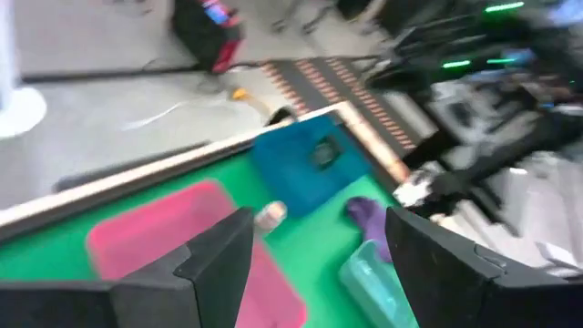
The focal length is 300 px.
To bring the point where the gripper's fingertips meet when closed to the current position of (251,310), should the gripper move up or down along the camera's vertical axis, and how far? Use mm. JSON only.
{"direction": "down", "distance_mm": 199}

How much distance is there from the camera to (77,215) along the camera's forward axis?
15.73 inches

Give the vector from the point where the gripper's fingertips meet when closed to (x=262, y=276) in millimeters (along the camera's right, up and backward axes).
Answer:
(-59, -150, -344)

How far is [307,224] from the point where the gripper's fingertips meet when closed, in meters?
0.505

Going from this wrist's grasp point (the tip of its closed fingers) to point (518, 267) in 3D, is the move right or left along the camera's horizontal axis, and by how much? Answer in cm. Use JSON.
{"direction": "right", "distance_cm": 3.7}

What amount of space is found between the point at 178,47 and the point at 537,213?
4.353m

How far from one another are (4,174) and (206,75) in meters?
1.274

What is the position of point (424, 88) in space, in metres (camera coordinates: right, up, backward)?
(0.187, 0.112, -0.420)

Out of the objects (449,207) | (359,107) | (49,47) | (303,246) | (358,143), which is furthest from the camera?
(359,107)

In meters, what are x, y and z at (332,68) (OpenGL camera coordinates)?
(0.416, 1.079, -3.243)

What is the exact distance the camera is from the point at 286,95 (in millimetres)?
2473

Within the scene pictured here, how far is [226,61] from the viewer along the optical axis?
2049mm

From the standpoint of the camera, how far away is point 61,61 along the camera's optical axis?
1552 millimetres

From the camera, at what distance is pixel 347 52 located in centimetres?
380.2

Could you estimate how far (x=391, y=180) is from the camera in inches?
33.25

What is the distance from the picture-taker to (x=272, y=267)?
43.7 cm

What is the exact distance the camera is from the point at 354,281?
521 millimetres

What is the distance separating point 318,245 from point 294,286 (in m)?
0.104

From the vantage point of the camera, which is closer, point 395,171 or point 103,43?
point 395,171

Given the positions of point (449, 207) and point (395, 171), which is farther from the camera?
point (395, 171)

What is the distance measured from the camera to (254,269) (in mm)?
461

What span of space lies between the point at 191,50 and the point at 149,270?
228.5 centimetres

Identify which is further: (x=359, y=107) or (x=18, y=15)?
(x=359, y=107)

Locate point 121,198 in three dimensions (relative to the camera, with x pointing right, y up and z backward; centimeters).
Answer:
(-25.9, -4.7, -43.9)

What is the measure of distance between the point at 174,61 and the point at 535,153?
2.052 m

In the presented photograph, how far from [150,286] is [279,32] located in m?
3.398

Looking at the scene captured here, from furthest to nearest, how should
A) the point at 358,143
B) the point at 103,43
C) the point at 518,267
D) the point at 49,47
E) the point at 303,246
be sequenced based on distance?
the point at 103,43 → the point at 49,47 → the point at 358,143 → the point at 303,246 → the point at 518,267
